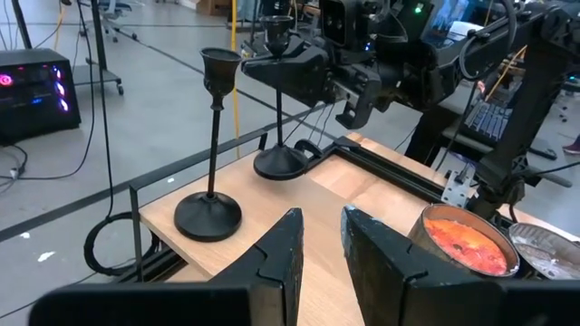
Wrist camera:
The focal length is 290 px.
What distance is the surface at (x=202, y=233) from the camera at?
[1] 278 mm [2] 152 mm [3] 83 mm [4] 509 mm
1

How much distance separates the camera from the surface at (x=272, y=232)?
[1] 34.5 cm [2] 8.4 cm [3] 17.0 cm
2

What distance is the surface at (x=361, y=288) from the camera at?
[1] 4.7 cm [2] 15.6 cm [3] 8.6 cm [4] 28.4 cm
3

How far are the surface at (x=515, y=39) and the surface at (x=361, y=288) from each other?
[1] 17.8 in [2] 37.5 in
1

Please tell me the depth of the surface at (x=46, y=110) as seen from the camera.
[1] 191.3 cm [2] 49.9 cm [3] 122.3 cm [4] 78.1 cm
1

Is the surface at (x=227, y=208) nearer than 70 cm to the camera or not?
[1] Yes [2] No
1

